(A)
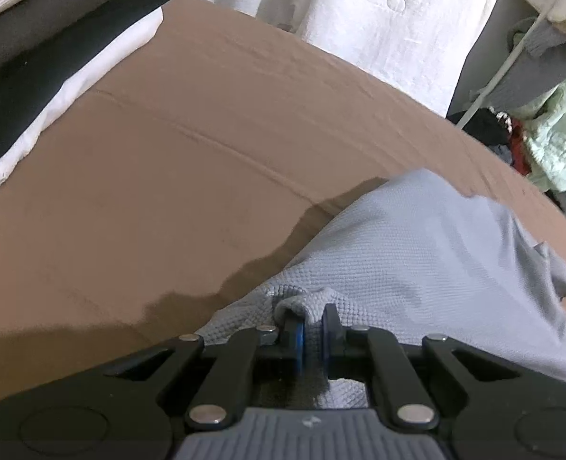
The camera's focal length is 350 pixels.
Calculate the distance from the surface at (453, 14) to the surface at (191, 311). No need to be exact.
I'd say 0.75 m.

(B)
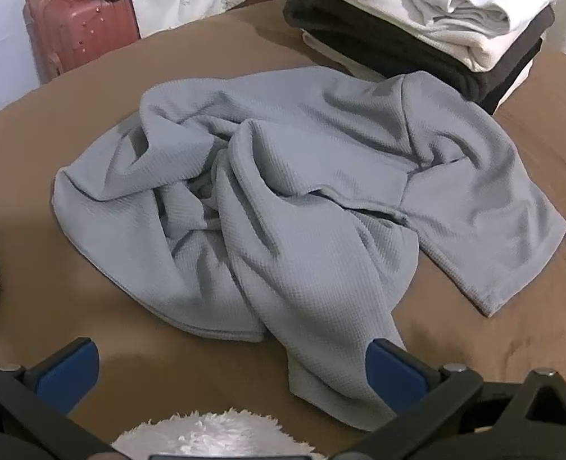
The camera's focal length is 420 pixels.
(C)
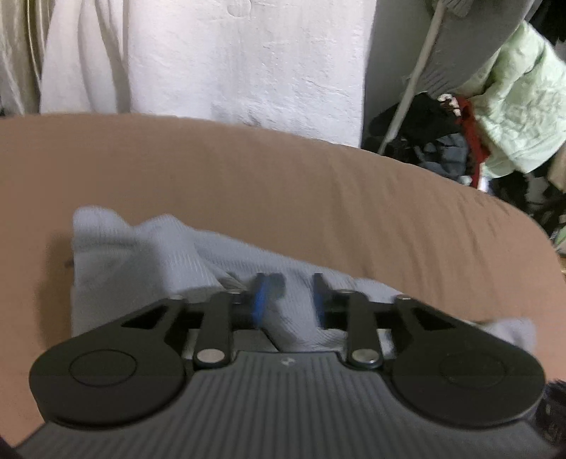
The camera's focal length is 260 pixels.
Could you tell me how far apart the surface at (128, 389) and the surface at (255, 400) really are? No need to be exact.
It comes to 0.03 m.

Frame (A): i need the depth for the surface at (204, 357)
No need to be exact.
Roughly 0.09 m.

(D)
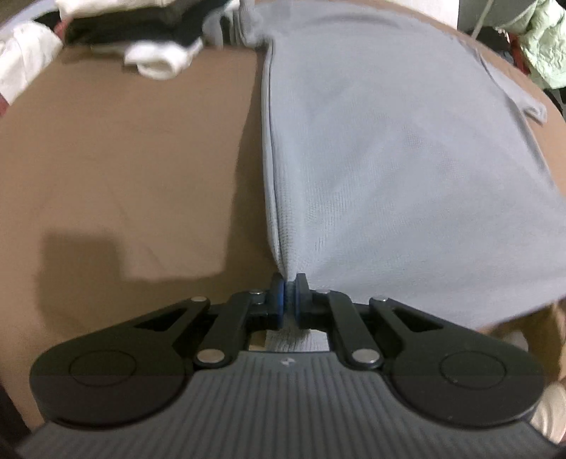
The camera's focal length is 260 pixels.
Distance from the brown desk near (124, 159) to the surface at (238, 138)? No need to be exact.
That's roughly 0.11 m.

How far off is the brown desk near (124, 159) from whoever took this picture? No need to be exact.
0.21 m or so.

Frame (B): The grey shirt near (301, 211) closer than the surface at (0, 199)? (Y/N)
Y

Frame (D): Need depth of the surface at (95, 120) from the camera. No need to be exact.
It's 0.22 m away.

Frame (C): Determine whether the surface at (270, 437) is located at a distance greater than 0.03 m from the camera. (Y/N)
Y

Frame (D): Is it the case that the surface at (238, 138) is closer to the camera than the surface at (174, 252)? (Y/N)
N

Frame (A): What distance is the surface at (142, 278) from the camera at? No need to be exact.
Looks like 0.19 m.

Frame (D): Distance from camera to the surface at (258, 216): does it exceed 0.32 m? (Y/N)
N

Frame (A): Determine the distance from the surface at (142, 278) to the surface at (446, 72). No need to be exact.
Just about 0.73 m.

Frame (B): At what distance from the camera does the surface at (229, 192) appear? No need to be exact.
I'd estimate 0.33 m.

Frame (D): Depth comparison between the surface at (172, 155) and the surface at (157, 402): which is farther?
The surface at (172, 155), it's more distant.

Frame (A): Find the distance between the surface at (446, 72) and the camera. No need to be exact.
0.66 m from the camera.

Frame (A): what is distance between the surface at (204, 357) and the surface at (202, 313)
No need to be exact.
I'd say 0.11 m.

